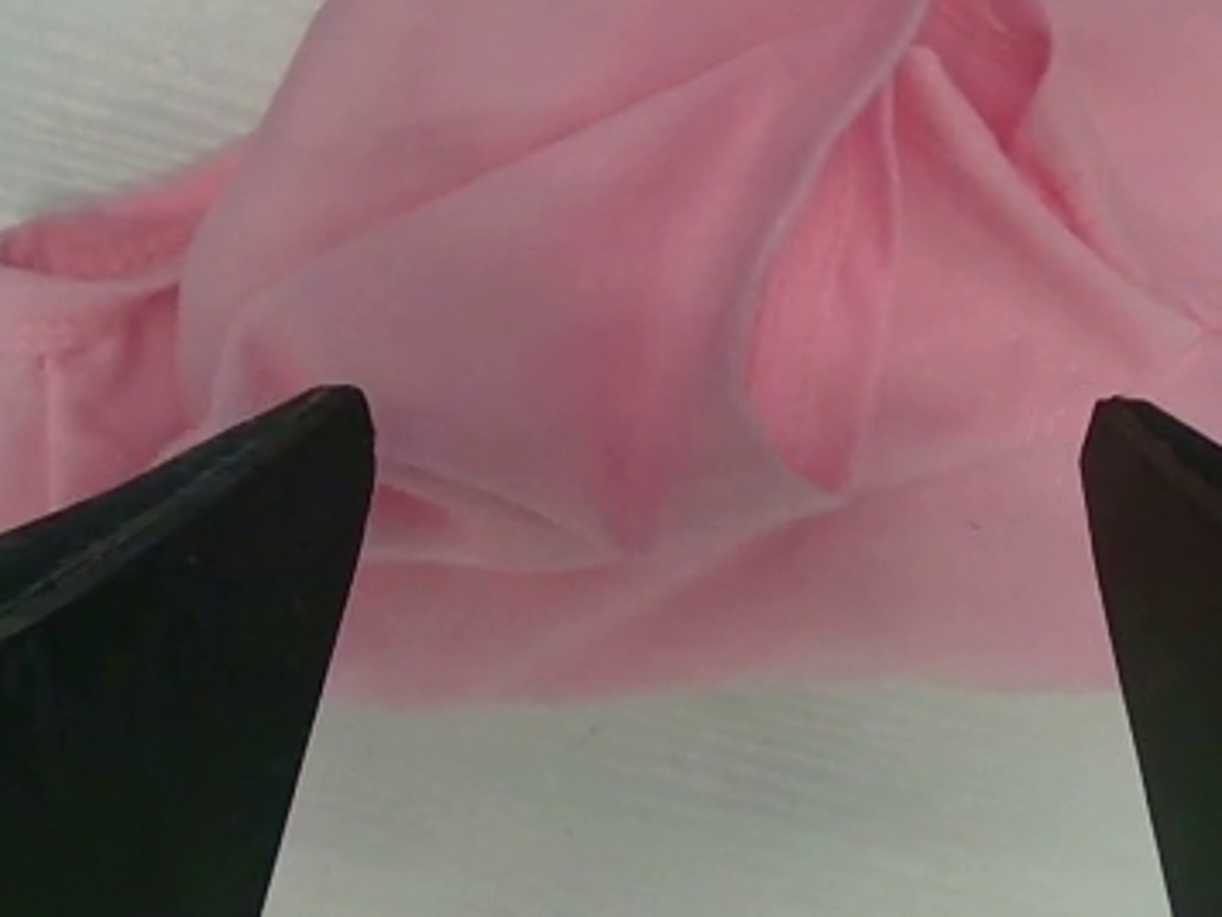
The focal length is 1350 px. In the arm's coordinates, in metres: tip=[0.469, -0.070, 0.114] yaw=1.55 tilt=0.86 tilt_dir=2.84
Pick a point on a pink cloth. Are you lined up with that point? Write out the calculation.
Pink cloth: at (794, 104)
Going straight down, the gripper lands at: (586, 336)
Offset right in the picture ≈ 0.030 m
Offset up in the picture ≈ 0.040 m
Picture right, in the arm's axes = (cos(yaw), sin(yaw)) = (cos(1.55), sin(1.55)) = (0.021, 1.000)
Picture up, in the arm's axes = (-sin(yaw), cos(yaw)) = (-1.000, 0.021)
Move = offset right · picture right + offset up · picture up = 0.030 · (0.021, 1.000) + 0.040 · (-1.000, 0.021) = (-0.039, 0.031) m
Target = tip + move = (0.469, -0.070) + (-0.039, 0.031) = (0.430, -0.039) m
Length of the move = √((-0.039)² + 0.031²) = 0.050 m
Lined up (within 0.02 m)? 0.050 ≥ 0.02, so no
